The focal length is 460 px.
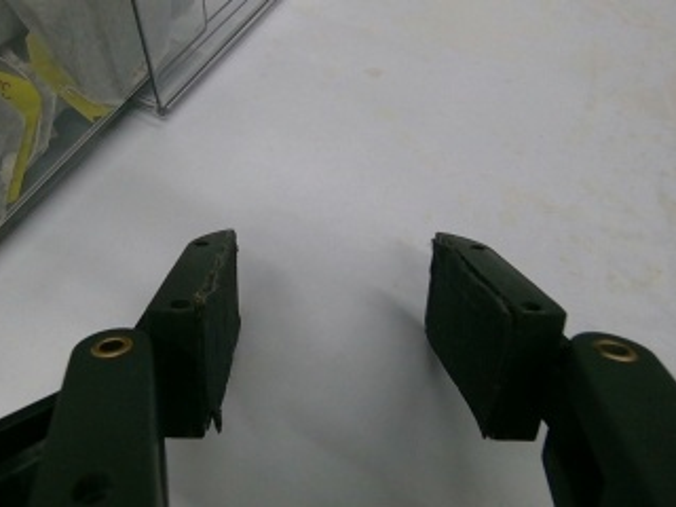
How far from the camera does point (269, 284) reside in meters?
0.114

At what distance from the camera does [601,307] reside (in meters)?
0.123

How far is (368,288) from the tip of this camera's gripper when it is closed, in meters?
0.010

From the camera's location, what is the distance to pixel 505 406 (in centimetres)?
7.4

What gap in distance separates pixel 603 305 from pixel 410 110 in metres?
0.080

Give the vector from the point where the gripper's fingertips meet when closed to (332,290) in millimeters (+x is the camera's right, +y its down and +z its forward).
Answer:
(0, 3, 3)

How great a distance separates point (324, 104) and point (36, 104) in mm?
83

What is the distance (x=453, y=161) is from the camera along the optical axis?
0.143 m

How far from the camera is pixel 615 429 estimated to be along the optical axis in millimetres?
55

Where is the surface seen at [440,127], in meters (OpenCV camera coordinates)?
(0.032, -0.040, 0.150)

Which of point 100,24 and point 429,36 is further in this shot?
point 429,36

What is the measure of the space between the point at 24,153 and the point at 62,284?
3.2 cm

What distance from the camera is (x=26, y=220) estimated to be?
0.373 feet

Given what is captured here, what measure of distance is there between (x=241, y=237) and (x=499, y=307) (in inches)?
2.75

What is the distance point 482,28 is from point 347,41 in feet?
0.178

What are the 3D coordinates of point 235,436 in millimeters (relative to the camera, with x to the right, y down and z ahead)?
(-22, 39, 95)

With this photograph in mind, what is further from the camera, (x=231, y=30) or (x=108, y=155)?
(x=231, y=30)

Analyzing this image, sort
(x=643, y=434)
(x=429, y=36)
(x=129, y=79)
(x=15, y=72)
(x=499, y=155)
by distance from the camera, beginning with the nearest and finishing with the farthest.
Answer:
(x=643, y=434), (x=15, y=72), (x=129, y=79), (x=499, y=155), (x=429, y=36)

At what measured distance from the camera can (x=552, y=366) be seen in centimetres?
7.1

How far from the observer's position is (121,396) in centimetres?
5.4

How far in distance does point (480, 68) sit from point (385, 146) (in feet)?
0.180

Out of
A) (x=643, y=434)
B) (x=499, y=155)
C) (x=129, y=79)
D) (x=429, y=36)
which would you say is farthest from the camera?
(x=429, y=36)

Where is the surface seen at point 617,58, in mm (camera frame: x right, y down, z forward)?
(104, -73, 180)

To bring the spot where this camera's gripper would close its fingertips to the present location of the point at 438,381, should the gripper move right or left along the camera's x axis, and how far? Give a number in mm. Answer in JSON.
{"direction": "right", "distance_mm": 24}

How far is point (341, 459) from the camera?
9.6 centimetres

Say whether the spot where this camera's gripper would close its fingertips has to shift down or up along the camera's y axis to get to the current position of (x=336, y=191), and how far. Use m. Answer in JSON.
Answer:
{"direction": "up", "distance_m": 0.024}

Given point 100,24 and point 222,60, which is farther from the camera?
point 222,60
